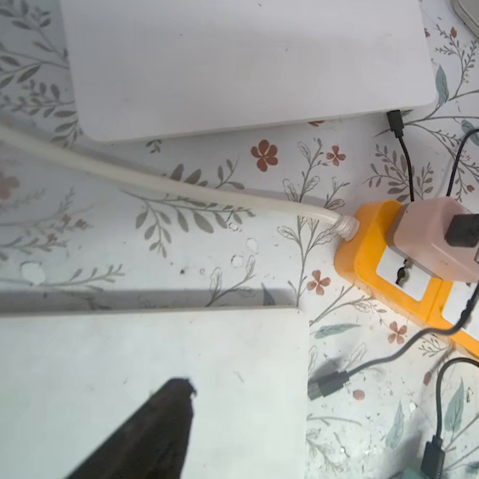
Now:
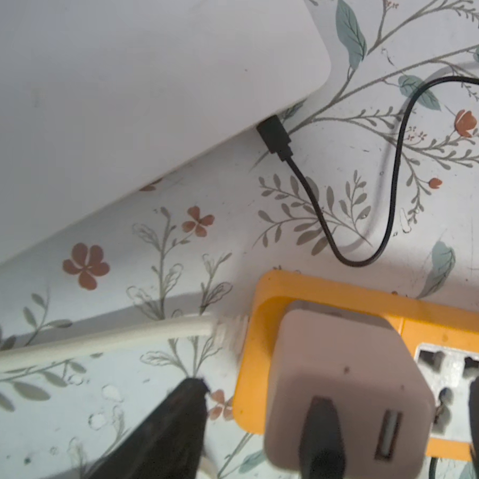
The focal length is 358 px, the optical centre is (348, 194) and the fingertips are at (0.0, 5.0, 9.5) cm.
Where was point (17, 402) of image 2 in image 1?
[191, 227]
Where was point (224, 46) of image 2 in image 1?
[387, 63]
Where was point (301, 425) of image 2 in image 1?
[447, 226]
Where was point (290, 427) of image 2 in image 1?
[442, 224]
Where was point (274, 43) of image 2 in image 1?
[411, 72]
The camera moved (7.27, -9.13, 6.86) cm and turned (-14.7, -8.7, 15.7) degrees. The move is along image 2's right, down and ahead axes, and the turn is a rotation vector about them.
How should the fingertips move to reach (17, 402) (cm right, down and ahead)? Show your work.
Match in image 1: (191, 227)
Lens distortion: small
With the camera's turn undone = (191, 227) rotated by (14.7, 8.7, -15.7) degrees = (254, 168)
Shift in x = 254 - 17 = 237 px
Pixels from centre = 254 - 348 = -94 px
Depth = (focal length * move right - pixels from centre * move ahead) / shift = (358 * 7.27 - (-94) * 6.86) / 237 = (2602.66 - (-644.84)) / 237 = 3247.5 / 237 = 13.7 cm
Right of the camera ≈ -12.7 cm
Down from the camera ≈ 7.5 cm
Offset = (right, down, depth) - fingertips = (-12.7, 7.5, 13.7) - (0.0, 5.0, 9.5) = (-12.7, 2.5, 4.2) cm
Between the fingers? no
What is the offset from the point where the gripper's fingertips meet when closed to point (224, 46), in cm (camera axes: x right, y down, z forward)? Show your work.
Match in image 1: (387, 63)
Lens distortion: small
With the camera's turn undone = (387, 63) rotated by (14.7, 8.7, -15.7) degrees = (395, -74)
Shift in x = 395 - 224 = 171 px
Pixels from centre = 395 - 348 = 47 px
Depth = (focal length * move right - pixels from centre * move ahead) / shift = (358 * 7.27 - 47 * 6.86) / 171 = (2602.66 - 322.42) / 171 = 2280.24 / 171 = 13.3 cm
Right of the camera ≈ -4.6 cm
Down from the camera ≈ -5.1 cm
Offset = (right, down, depth) - fingertips = (-4.6, -5.1, 13.3) - (0.0, 5.0, 9.5) = (-4.6, -10.1, 3.8) cm
Between the fingers? no
